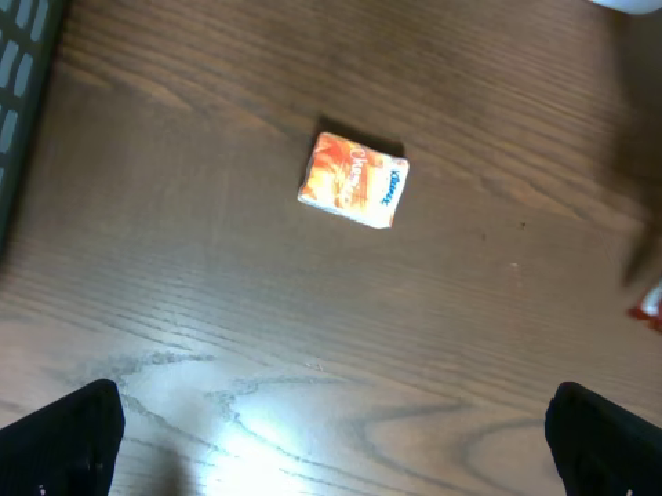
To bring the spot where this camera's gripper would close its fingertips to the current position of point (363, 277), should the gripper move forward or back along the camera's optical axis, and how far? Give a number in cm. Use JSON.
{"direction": "forward", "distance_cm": 27.5}

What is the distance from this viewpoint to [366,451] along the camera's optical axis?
37.9cm

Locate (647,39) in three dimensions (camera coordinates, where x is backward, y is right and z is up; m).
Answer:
(-0.393, 0.281, 0.186)

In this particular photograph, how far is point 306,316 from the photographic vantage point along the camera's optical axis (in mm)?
365

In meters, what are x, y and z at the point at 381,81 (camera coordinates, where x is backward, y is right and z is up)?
(-0.363, 0.041, 0.135)

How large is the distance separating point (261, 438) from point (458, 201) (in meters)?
0.256

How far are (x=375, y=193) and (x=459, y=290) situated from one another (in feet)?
0.384

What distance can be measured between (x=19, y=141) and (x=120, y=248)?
100 mm

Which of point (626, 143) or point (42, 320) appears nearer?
point (42, 320)

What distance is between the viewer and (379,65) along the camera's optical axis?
1.187 feet

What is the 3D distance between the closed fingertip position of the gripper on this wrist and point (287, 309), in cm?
27.0

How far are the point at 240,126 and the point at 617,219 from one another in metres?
0.339

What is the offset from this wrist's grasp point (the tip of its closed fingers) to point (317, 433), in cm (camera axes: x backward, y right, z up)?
(-27.7, -1.0, -12.1)

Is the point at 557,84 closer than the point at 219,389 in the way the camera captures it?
No

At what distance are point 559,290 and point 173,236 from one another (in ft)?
1.088

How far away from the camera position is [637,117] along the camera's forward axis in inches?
15.59

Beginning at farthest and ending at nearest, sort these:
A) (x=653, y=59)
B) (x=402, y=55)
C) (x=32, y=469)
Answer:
(x=653, y=59)
(x=402, y=55)
(x=32, y=469)

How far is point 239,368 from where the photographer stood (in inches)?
14.19

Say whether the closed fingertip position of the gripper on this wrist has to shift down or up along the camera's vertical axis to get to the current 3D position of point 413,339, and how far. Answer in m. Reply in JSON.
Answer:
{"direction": "down", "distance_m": 0.044}

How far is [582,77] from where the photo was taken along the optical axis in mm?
387

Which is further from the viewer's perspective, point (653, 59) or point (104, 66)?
point (653, 59)

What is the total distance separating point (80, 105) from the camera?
33.3 centimetres

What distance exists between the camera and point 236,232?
354 millimetres

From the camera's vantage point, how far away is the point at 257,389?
1.192 ft

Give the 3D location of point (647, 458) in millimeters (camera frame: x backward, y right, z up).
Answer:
(-67, 48, -32)

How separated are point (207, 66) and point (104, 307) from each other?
0.663 feet

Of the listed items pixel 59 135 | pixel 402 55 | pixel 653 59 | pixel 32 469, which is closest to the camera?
pixel 32 469
